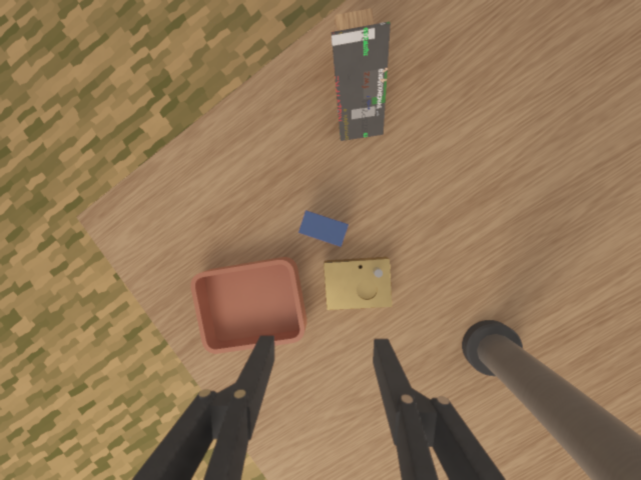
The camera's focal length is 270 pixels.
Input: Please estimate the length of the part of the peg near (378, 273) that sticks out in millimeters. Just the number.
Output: 22
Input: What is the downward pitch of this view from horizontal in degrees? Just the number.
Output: 84
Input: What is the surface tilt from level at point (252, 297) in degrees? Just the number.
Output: 0
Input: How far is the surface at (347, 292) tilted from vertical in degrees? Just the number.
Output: 90
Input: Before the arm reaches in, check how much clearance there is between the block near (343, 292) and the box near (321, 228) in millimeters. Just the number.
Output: 27
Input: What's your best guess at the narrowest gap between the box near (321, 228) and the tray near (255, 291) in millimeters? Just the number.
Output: 53
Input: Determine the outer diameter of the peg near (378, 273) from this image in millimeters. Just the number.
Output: 13
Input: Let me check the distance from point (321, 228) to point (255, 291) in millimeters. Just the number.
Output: 174
